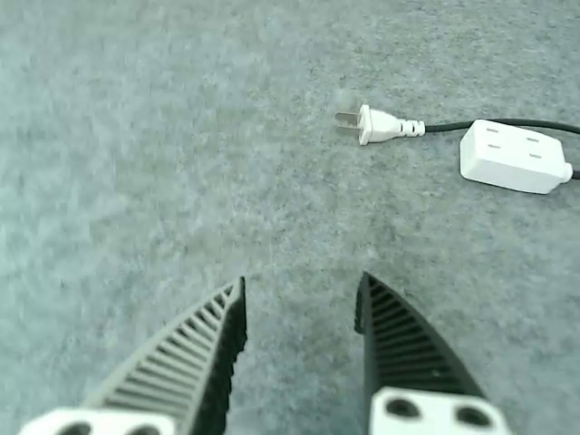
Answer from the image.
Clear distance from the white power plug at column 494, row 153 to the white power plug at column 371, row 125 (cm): 2
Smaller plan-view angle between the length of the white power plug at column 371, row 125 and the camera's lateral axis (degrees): 11
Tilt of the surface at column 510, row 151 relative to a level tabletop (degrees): 6
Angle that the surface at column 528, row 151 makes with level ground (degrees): 7
